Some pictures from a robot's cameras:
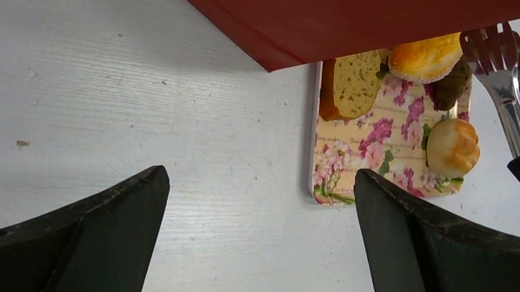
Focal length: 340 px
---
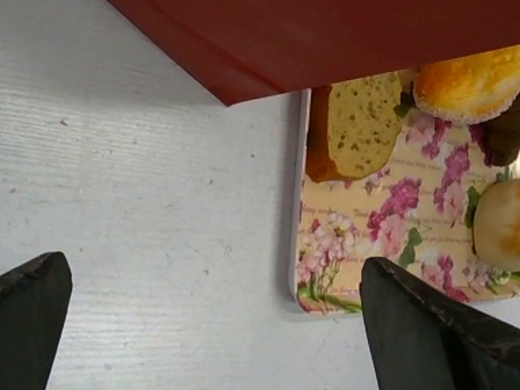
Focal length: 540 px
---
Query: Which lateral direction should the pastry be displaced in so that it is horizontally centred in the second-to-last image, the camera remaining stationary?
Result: left
